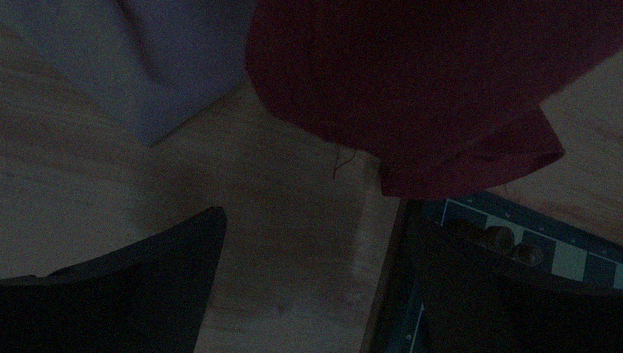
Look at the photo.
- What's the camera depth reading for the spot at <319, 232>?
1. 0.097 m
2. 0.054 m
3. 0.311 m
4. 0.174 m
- 4
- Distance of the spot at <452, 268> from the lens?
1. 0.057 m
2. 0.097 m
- 2
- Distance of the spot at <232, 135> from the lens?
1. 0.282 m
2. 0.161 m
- 2
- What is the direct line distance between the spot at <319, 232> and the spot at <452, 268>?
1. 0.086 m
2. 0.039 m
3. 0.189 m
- 1
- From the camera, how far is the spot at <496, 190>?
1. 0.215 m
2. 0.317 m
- 1
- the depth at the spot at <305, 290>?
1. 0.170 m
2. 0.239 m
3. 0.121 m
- 1
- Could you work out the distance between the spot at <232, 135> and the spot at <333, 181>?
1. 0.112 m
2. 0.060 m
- 2
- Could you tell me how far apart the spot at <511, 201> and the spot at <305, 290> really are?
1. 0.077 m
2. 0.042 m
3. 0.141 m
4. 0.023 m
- 3
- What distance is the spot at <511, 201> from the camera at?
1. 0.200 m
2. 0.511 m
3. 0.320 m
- 1
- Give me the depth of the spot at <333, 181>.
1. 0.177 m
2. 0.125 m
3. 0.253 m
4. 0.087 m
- 1
